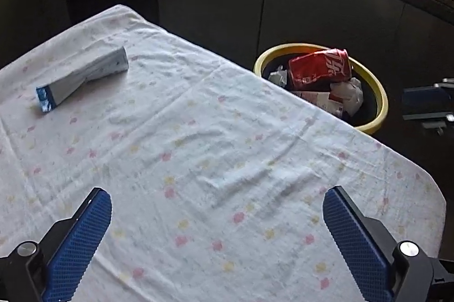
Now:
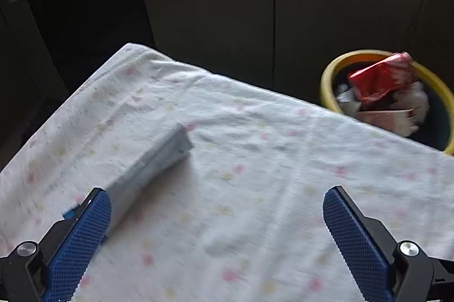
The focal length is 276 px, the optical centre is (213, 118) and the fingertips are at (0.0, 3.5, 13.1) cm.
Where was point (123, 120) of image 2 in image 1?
[97, 49]
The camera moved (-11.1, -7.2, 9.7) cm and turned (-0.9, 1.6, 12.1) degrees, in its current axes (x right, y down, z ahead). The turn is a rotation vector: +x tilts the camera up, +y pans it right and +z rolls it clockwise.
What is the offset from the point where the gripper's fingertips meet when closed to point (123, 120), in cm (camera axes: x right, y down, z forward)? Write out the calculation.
Match in image 1: (97, 49)
Lens distortion: too large to triangulate
Depth by eye: about 27.7 cm
Right of the camera: about -9.4 cm
Down from the camera: about 0.3 cm
From the fingertips = (right, down, depth) - fingertips = (-9.4, 0.3, 27.7) - (0.0, 3.5, 13.1) = (-9.4, -3.2, 14.6) cm
Is that point where the fingertips would close? no
